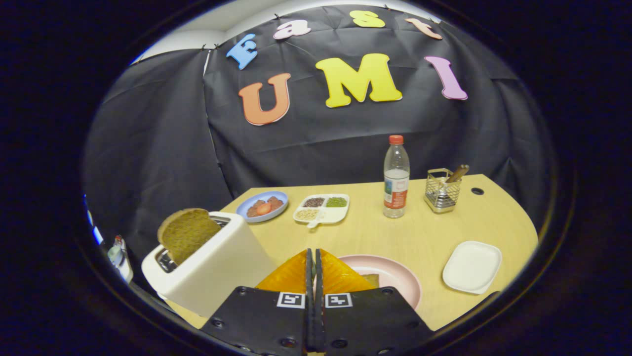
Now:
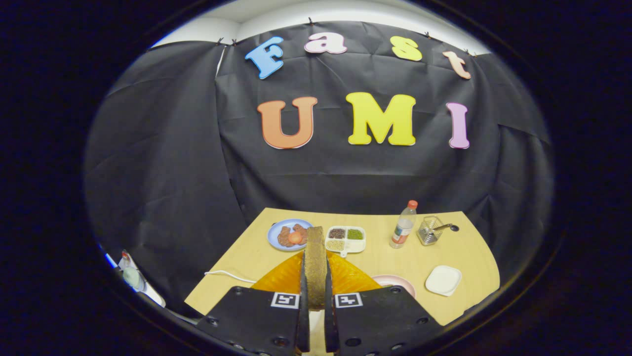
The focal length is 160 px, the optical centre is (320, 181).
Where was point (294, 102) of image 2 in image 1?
[270, 80]
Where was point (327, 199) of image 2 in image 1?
[314, 172]
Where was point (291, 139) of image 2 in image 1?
[270, 113]
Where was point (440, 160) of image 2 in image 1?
[438, 114]
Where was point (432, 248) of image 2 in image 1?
[450, 217]
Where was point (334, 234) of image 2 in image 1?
[310, 203]
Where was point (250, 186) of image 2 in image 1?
[238, 169]
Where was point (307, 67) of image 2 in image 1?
[278, 51]
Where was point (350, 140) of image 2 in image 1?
[328, 104]
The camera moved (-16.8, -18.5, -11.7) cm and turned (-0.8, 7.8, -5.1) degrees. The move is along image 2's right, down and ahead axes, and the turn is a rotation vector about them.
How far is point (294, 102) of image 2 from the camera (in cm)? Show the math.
Same point in image 1: (270, 80)
Lens distortion: too large to triangulate
Depth ≈ 72.9 cm
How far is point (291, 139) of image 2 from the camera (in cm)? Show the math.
Same point in image 1: (270, 113)
Lens distortion: too large to triangulate
Depth ≈ 80.3 cm
